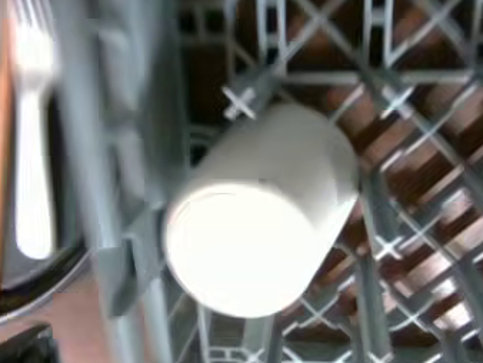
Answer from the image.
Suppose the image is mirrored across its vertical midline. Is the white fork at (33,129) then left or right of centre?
right
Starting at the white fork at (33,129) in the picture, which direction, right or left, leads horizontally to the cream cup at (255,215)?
right
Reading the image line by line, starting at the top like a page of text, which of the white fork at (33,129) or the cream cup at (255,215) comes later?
the cream cup
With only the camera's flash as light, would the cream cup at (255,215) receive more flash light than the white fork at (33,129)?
yes
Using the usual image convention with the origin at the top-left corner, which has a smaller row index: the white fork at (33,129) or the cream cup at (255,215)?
the white fork
